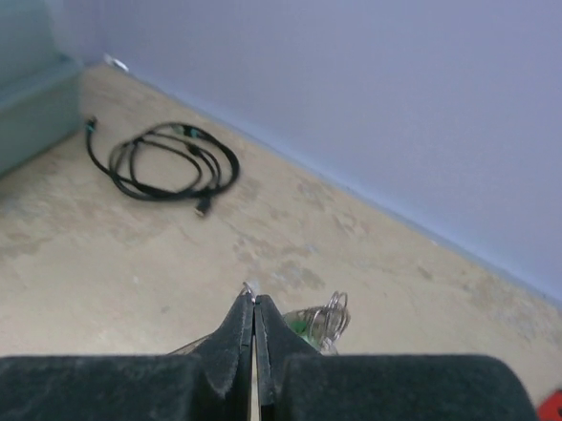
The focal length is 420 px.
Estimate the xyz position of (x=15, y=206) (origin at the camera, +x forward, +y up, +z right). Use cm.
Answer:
(50.7, 0.5, -33.7)

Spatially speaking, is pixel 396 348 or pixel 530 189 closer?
pixel 396 348

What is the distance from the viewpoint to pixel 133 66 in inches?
32.22

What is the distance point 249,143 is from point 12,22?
1.202 feet

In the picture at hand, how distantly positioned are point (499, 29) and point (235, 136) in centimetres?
40.6

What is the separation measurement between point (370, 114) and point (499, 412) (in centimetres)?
61.2

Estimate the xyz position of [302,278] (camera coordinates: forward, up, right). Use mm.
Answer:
(520, -85, 26)

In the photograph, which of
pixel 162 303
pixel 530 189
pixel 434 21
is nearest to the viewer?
pixel 162 303

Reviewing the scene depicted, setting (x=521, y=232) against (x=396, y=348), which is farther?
(x=521, y=232)

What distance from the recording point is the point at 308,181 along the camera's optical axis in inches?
26.09

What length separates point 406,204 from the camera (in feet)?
2.151

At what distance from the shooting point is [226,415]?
4.7 centimetres

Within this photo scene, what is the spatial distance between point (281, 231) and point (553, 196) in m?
0.350

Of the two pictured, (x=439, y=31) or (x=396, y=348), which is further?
(x=439, y=31)

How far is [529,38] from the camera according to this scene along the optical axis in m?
0.471

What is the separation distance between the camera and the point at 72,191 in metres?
0.545

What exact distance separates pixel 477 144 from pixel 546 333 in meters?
0.256

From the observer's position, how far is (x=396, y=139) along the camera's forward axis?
613 millimetres

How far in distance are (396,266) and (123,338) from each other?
356 millimetres

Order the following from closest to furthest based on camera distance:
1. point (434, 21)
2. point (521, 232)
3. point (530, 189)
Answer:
1. point (434, 21)
2. point (530, 189)
3. point (521, 232)

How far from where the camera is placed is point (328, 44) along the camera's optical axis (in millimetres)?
593

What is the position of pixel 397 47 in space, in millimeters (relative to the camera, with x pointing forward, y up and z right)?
(547, 211, 149)

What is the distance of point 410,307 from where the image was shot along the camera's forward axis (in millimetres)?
522
